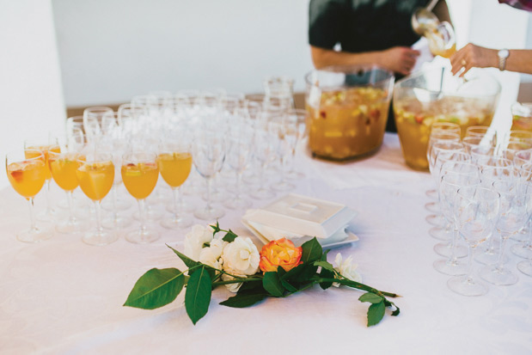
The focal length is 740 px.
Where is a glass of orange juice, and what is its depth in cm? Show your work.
Pixel: (27, 186)
Endpoints: (24, 150), (34, 241)
Span in pixels = √((34 − 24)² + (241 − 150)²) = 92 px
True span ≈ 16.0 cm
Distance = focal length × true span / span in pixels = 740 × 16.0 / 92 = 128.7 cm
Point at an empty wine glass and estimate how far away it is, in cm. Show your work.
Pixel: (473, 230)
Endpoints: (466, 295), (480, 186)
Span in pixels = √((480 − 466)² + (295 − 186)²) = 110 px
True span ≈ 16.7 cm
Distance = focal length × true span / span in pixels = 740 × 16.7 / 110 = 112.3 cm
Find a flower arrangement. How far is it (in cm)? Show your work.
Pixel: (247, 274)
Endpoints: (144, 274), (397, 295)
Span in pixels = √((397 − 144)² + (295 − 274)²) = 254 px
True span ≈ 38.2 cm
Distance = focal length × true span / span in pixels = 740 × 38.2 / 254 = 111.3 cm
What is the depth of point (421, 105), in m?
1.626
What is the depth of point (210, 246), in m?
1.141
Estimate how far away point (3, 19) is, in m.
1.853
